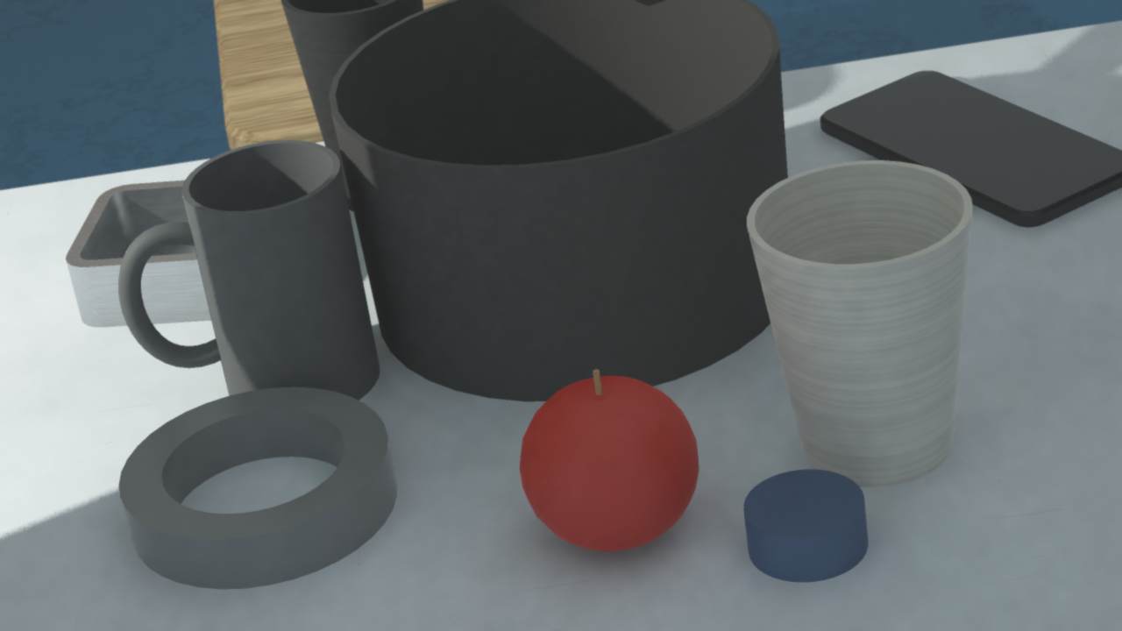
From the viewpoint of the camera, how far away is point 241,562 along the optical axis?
0.980 metres

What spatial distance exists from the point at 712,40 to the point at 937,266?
26.5 cm

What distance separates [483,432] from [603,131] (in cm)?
21.8

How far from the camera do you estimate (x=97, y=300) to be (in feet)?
3.870

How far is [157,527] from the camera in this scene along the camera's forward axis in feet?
3.244

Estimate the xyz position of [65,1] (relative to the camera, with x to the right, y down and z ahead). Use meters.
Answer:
(-0.757, -0.480, 3.814)

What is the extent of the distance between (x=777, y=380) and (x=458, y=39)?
0.799 feet

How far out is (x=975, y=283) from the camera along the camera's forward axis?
1117mm

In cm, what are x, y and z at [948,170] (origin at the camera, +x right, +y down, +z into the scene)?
(18.6, -6.9, 119.6)

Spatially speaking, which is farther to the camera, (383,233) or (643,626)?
(383,233)

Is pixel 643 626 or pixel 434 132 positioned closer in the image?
pixel 643 626

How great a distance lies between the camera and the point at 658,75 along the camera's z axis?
3.928 feet

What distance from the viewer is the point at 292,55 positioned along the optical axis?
7.707 ft

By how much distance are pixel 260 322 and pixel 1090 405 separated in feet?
1.144

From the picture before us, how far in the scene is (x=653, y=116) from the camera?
1210mm

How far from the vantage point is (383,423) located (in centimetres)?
103.4

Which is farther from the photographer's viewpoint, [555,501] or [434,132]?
[434,132]
